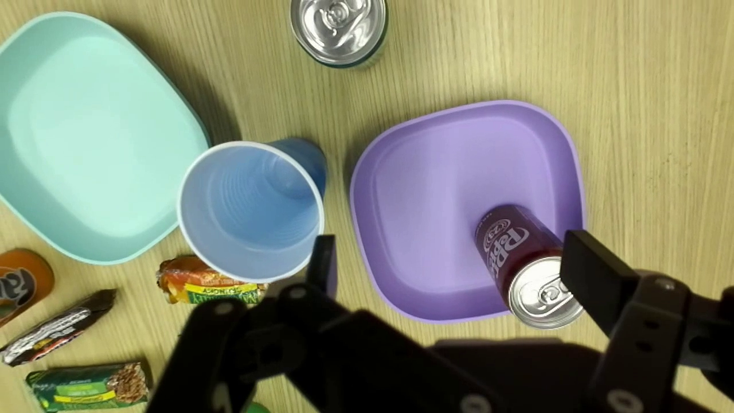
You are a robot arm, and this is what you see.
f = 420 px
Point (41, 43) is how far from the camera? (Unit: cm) 34.4
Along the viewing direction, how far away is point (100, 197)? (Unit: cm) 38.4
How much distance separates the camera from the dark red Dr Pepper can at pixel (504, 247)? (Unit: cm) 30.1
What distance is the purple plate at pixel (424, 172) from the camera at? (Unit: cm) 36.3
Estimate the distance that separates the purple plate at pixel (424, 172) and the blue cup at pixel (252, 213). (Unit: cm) 14.7
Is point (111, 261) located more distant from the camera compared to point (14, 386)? nope
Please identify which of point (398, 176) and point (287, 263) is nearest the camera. point (287, 263)
